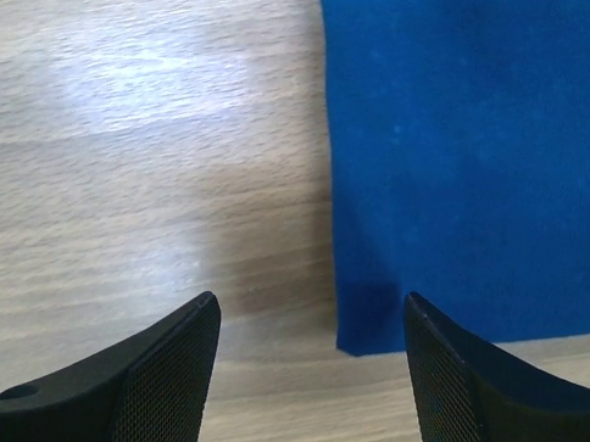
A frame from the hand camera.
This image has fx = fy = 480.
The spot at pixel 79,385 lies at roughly 8 cm from the camera.
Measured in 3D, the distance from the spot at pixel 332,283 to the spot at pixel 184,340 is 7 cm.
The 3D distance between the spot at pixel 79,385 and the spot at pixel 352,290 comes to 10 cm.
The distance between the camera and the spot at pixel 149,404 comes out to 9 cm.
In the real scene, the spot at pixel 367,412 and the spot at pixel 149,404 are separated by 11 cm, point to point.
